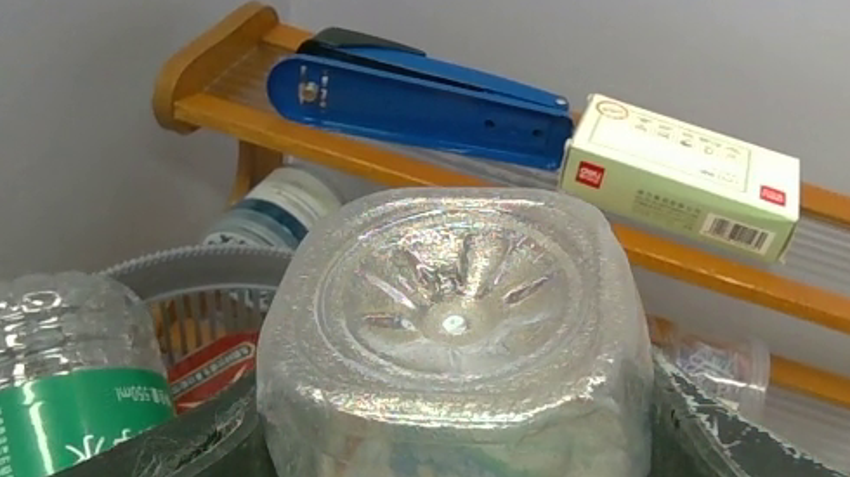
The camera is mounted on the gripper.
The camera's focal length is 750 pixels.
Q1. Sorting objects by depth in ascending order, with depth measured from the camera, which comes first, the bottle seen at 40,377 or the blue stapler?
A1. the bottle

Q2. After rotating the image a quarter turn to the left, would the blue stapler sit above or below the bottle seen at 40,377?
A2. above

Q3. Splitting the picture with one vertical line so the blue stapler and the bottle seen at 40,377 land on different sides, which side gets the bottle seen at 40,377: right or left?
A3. left

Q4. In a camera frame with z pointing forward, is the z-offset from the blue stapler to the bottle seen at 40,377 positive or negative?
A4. negative

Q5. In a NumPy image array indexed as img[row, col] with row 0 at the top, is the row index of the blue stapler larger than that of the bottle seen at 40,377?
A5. no

